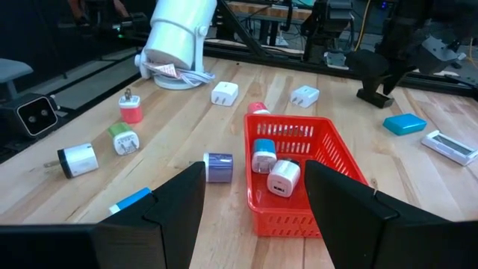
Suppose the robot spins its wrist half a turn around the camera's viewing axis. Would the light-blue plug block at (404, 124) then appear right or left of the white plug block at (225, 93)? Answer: left
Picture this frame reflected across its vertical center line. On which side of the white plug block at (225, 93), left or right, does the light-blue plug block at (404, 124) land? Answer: left
